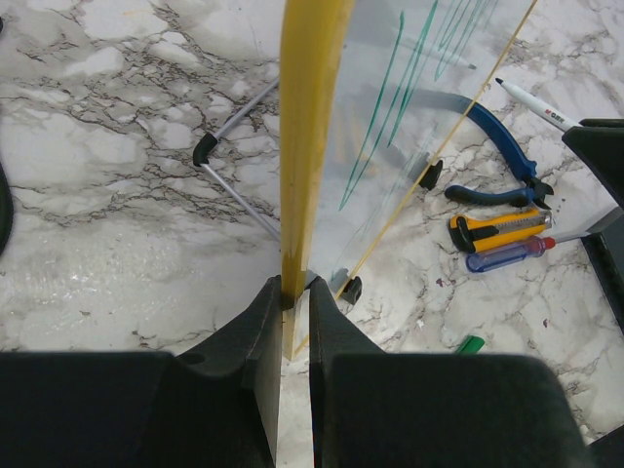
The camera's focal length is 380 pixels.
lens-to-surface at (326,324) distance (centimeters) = 9.6
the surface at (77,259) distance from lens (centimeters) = 24.9
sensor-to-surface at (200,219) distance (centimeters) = 28.5
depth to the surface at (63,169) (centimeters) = 25.4
